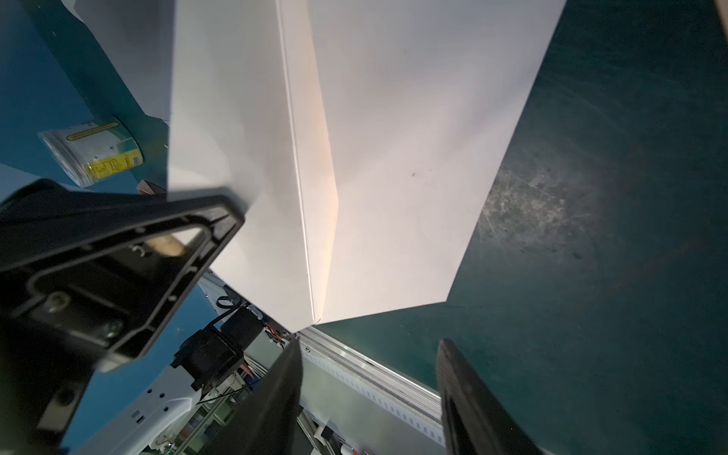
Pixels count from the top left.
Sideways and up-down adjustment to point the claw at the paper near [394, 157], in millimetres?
right by 18 mm, then up by 45 mm
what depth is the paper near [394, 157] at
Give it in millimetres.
~160 mm
